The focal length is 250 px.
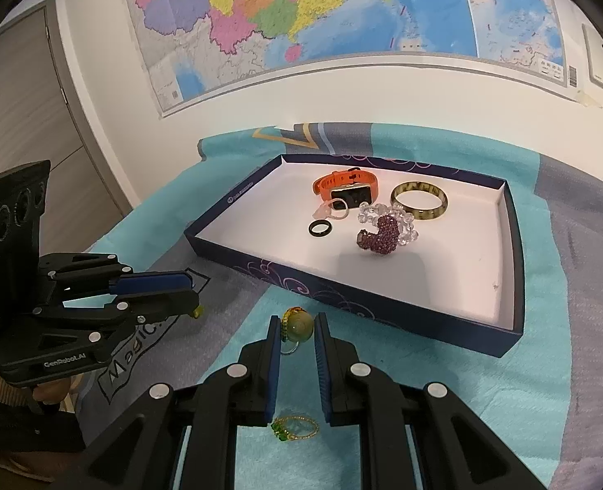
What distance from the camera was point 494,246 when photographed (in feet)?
0.581

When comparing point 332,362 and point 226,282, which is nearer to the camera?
point 332,362

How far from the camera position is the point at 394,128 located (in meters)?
0.320

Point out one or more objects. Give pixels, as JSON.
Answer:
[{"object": "bead ring", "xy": [300, 326]}, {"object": "map", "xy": [335, 17]}]

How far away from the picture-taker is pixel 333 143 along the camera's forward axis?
38.6 centimetres

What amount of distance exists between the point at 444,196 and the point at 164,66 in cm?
69.6

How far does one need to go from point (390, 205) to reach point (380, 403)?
8.65 inches

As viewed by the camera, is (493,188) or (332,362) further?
(493,188)

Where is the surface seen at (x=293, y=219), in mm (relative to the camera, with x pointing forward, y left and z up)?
(266, 8, 26)

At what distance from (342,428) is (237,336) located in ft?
0.333

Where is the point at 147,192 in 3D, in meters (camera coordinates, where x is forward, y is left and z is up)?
(1.068, 0.763, 0.272)

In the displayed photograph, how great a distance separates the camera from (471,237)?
19.1cm

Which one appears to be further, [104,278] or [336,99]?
[336,99]

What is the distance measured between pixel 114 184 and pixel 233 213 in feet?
4.202

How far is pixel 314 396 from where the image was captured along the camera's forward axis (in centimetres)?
13.1

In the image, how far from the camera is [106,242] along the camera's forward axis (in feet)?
1.197

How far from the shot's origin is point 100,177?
3.304 ft

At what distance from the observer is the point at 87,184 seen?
94.9cm
